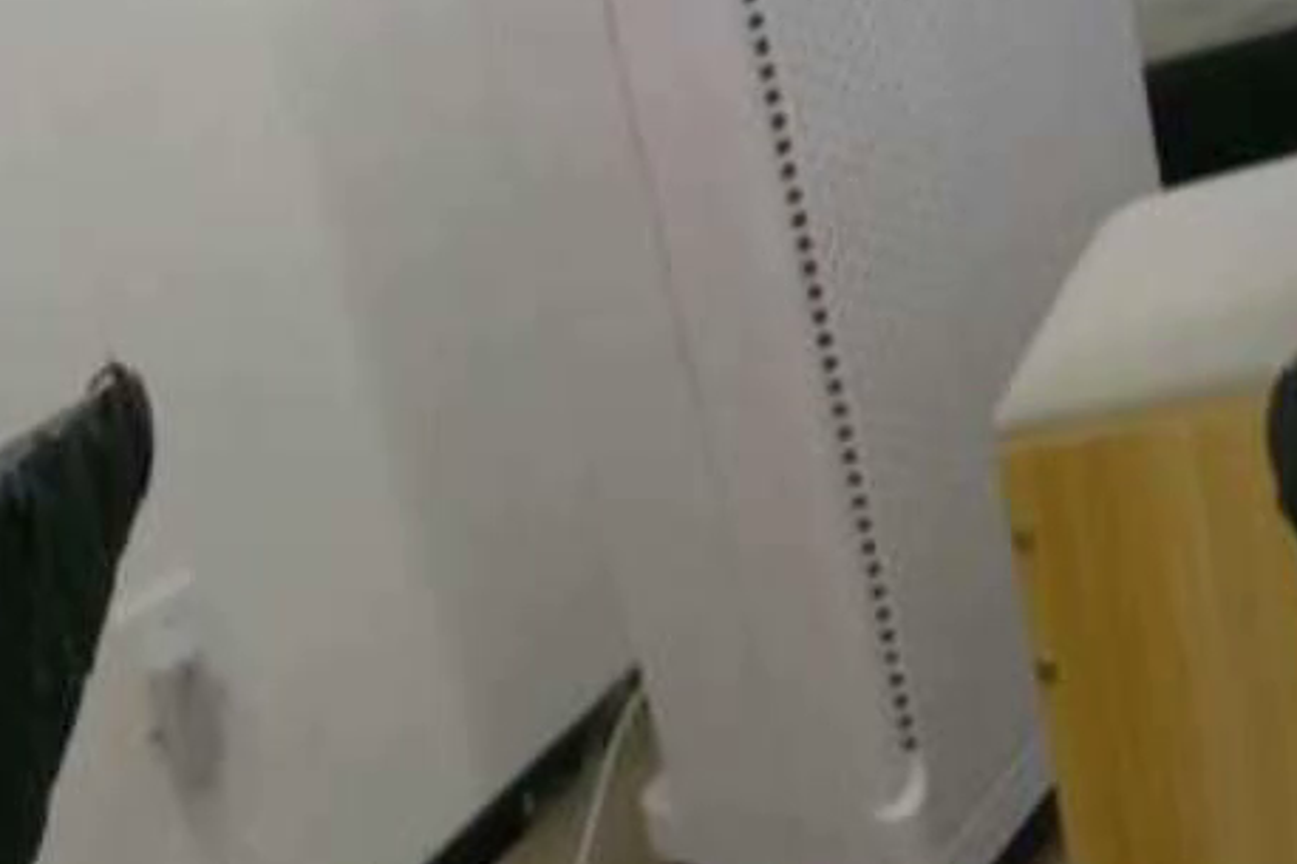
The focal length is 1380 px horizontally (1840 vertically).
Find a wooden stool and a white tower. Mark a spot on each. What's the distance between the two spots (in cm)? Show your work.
Wooden stool: at (1270, 686), depth ≈ 72.1 cm
White tower: at (771, 123), depth ≈ 96.4 cm
Offset across the image ≈ 35.2 cm
Depth offset = 96.4 − 72.1 = 24.3 cm
Straight-line distance = √(offset across the image² + depth offset²) = √(35.2² + 24.3²) = 42.8 cm
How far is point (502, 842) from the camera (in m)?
1.560
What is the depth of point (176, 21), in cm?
131.2
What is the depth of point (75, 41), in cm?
124.3
